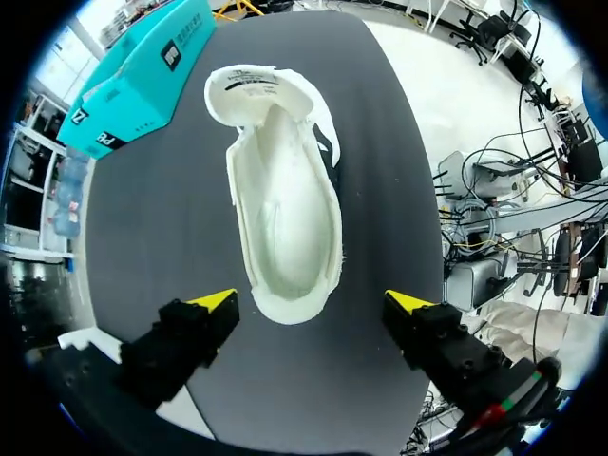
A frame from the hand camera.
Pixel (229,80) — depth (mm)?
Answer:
87 millimeters.
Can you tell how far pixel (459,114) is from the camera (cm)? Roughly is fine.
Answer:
109 centimeters.
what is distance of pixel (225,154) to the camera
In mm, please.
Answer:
246 millimeters.
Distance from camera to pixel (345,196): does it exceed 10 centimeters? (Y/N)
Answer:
Y.
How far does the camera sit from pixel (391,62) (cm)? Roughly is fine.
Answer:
115 centimeters.
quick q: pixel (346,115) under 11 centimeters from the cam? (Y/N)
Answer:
N.
